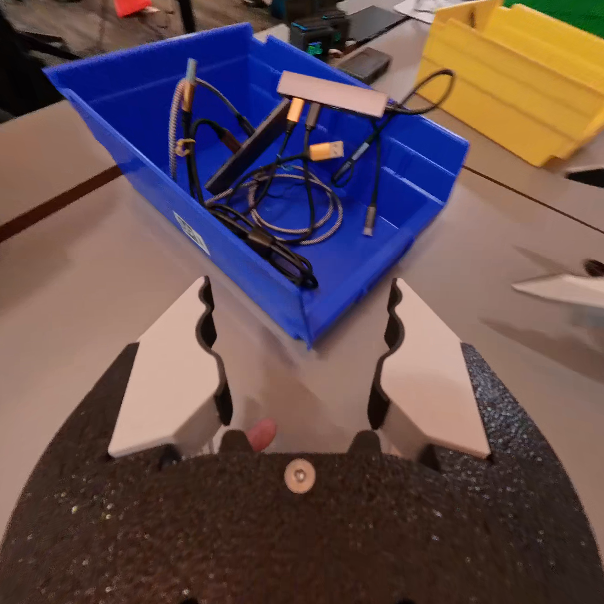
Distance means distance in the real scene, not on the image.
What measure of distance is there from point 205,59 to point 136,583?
38.8 centimetres

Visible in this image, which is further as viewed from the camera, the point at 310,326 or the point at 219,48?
the point at 219,48

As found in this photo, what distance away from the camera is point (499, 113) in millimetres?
399

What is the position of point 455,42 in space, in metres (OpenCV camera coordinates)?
(0.237, -0.402, 0.392)

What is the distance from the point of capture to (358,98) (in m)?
0.229

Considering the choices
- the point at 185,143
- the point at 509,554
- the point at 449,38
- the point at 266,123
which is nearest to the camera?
the point at 509,554

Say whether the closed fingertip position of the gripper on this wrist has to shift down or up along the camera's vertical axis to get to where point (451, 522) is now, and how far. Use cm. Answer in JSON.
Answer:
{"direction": "down", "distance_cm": 5.3}

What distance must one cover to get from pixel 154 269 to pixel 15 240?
136mm

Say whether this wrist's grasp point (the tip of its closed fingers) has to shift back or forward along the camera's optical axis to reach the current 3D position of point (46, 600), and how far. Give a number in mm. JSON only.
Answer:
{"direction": "back", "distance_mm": 114}

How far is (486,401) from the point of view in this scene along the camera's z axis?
0.069m

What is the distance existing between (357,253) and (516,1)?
2.598 ft

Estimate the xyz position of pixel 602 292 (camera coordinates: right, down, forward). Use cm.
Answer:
(17.9, -0.6, 15.1)

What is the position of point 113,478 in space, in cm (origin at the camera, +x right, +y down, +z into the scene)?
(-3.9, 3.7, 5.3)

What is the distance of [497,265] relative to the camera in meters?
0.291

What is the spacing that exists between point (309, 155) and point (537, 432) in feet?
0.826

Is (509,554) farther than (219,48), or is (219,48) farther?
(219,48)

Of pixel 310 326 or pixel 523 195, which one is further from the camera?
pixel 523 195

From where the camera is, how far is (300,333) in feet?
0.624

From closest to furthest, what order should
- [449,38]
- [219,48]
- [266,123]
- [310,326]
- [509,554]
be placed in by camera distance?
1. [509,554]
2. [310,326]
3. [266,123]
4. [219,48]
5. [449,38]

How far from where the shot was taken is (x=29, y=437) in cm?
17.5

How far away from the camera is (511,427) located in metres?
0.062

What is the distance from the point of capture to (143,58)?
23.5 centimetres

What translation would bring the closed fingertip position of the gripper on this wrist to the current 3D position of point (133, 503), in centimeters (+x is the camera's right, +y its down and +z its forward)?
(-3.1, 5.1, -10.6)

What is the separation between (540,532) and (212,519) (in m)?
0.059

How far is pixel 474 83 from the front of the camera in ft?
1.321

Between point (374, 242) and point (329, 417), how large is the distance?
7.48 inches

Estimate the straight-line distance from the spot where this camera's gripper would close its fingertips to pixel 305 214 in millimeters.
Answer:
167
